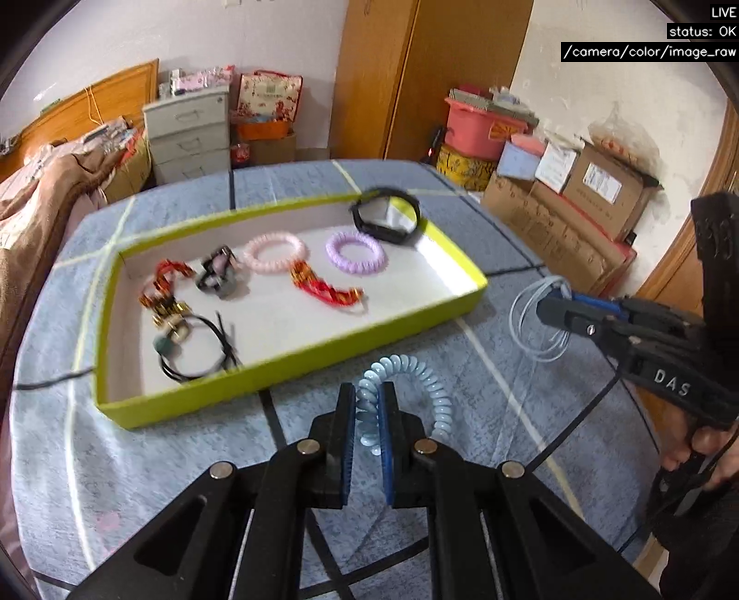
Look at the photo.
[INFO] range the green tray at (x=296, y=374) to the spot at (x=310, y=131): 1.820 metres
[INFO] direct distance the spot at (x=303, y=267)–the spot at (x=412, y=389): 0.123 metres
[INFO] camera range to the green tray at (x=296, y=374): 0.161 metres
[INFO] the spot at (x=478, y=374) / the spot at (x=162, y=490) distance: 0.219 metres
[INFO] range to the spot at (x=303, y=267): 0.217 metres
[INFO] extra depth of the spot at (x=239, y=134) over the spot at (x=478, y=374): 0.959 metres
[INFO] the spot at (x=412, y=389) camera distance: 0.176 metres
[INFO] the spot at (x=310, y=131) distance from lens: 1.489 metres
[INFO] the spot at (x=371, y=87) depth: 0.914 metres
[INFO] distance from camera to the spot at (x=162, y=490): 0.105 metres
